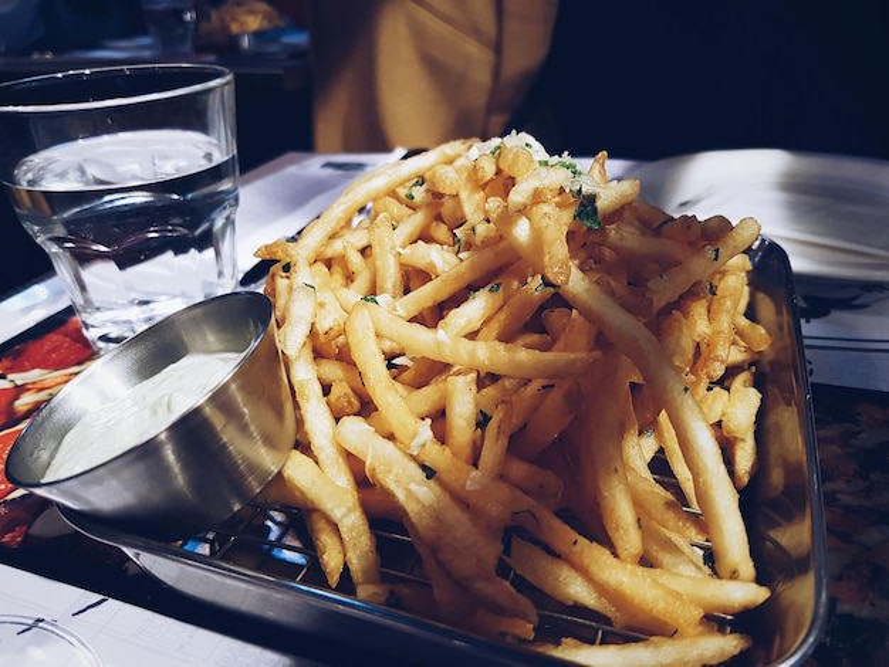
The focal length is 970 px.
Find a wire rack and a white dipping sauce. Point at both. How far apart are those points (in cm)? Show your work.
Wire rack: at (398, 562), depth ≈ 23.6 cm
White dipping sauce: at (138, 413), depth ≈ 23.6 cm
Gap in the image plane ≈ 7.3 cm
Depth gap = 23.6 − 23.6 = 0.0 cm
Distance = √(gap in the image plane² + depth gap²) = √(7.3² + 0.0²) = 7.3 cm
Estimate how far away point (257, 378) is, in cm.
23.7
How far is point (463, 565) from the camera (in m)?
0.208
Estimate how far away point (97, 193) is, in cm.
30.6
